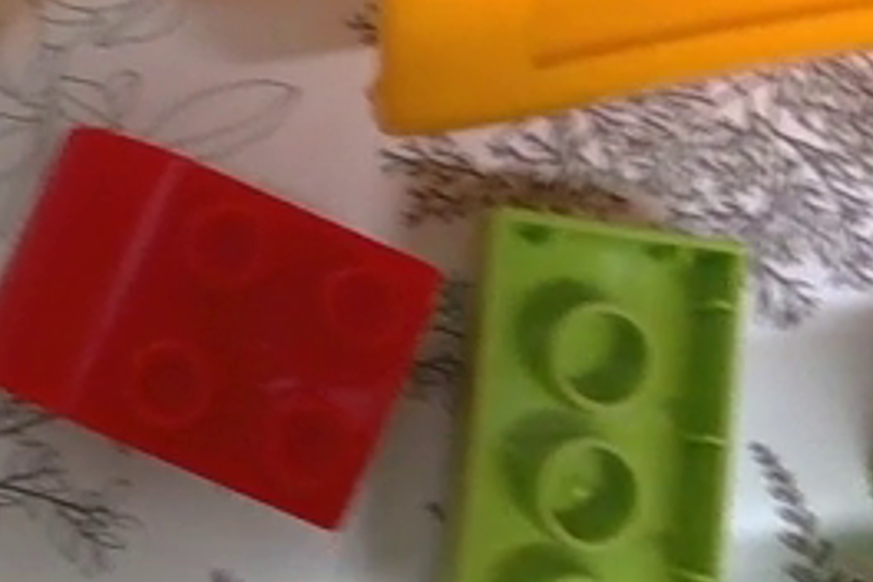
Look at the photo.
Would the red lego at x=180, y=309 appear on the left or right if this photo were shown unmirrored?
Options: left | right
left
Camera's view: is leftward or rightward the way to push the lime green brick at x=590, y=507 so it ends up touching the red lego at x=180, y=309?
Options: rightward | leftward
leftward
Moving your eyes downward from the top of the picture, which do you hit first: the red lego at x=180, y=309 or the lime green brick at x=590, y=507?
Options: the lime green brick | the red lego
the red lego
